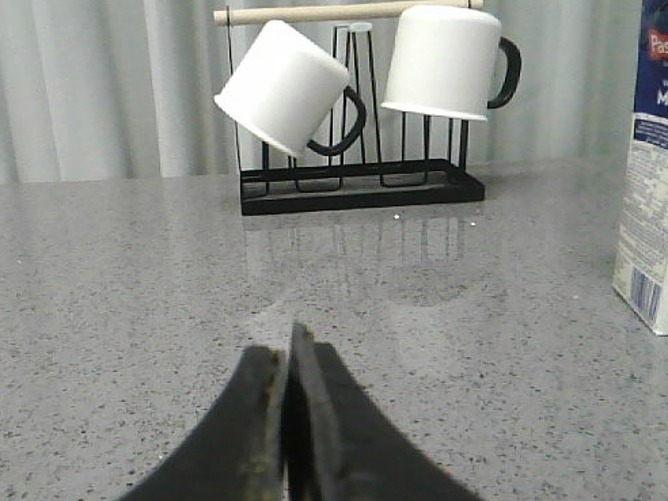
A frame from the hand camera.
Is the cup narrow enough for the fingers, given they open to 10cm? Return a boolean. true
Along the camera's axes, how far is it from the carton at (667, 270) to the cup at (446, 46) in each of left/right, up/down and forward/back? left by 6.8cm / up by 17.2cm / forward by 19.5cm
